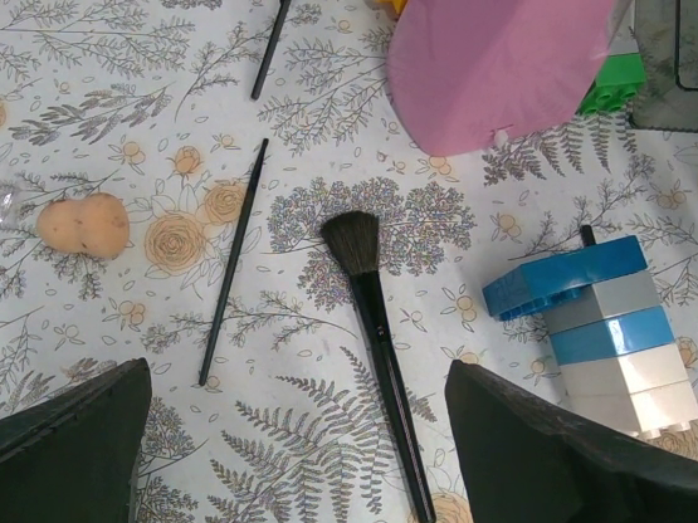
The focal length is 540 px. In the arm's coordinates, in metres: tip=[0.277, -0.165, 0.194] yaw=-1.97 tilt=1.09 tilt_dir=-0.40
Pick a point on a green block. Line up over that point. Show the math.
Green block: at (619, 81)
Going straight down, the gripper lands at: (297, 403)
Gap right in the picture ≈ 0.197 m
Gap up in the picture ≈ 0.194 m
Picture right, in the arm's axes = (cos(yaw), sin(yaw)) = (cos(-1.97), sin(-1.97)) = (-0.389, -0.921)
Picture up, in the arm's axes = (-sin(yaw), cos(yaw)) = (0.921, -0.389)
Move = gap right · picture right + gap up · picture up = 0.197 · (-0.389, -0.921) + 0.194 · (0.921, -0.389) = (0.102, -0.257) m
New position = tip + move = (0.277, -0.165) + (0.102, -0.257) = (0.379, -0.422) m
Length of the move = √(0.102² + (-0.257)²) = 0.277 m
Lined up to begin with (within 0.02 m)? 0.277 ≥ 0.02, so no
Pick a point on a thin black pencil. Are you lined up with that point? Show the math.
Thin black pencil: at (257, 169)
Going straight down, the gripper lands at: (297, 403)
Gap right in the picture ≈ -0.028 m
Gap up in the picture ≈ 0.150 m
Picture right, in the arm's axes = (cos(yaw), sin(yaw)) = (cos(-1.97), sin(-1.97)) = (-0.389, -0.921)
Picture up, in the arm's axes = (-sin(yaw), cos(yaw)) = (0.921, -0.389)
Move = gap right · picture right + gap up · picture up = -0.028 · (-0.389, -0.921) + 0.150 · (0.921, -0.389) = (0.149, -0.033) m
New position = tip + move = (0.277, -0.165) + (0.149, -0.033) = (0.426, -0.198) m
Length of the move = √(0.149² + (-0.033)²) = 0.153 m
Lined up (within 0.02 m)? 0.153 ≥ 0.02, so no
